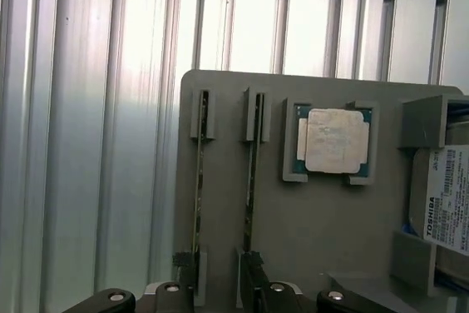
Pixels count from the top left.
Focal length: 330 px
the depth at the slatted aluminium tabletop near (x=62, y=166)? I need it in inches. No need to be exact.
9 inches.

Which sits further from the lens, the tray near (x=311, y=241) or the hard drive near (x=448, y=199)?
The tray.

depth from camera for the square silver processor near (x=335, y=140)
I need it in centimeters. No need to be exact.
22 centimeters.

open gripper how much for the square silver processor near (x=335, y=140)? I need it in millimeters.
48 millimeters.

